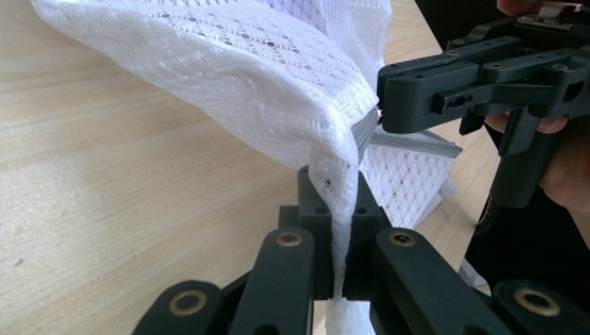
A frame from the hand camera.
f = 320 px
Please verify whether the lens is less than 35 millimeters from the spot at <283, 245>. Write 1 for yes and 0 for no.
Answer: 0
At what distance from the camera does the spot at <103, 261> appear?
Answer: I'd say 111 millimeters.
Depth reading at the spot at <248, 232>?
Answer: The camera is 153 millimeters from the spot at <248, 232>.
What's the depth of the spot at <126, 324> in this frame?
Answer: It's about 109 millimeters away.
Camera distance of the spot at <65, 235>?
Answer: It's about 107 millimeters away.
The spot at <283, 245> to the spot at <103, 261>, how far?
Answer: The distance is about 79 millimeters.
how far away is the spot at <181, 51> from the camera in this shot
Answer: That's 94 millimeters.
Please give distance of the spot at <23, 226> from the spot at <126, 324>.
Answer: My estimate is 46 millimeters.
